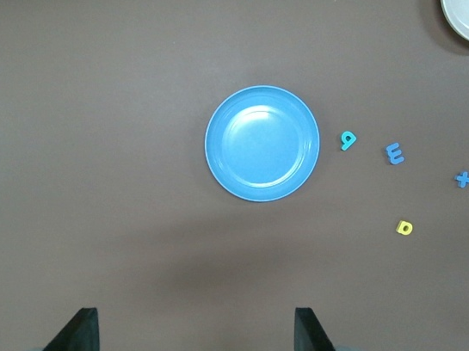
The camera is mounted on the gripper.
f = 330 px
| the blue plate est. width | 19.5cm. |
